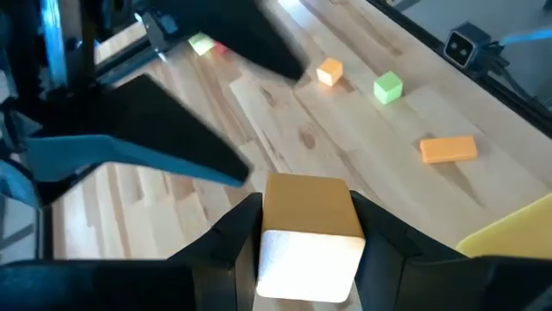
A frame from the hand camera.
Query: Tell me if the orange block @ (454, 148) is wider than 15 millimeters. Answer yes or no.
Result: yes
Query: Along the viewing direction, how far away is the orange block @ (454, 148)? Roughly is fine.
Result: approx. 361 millimeters
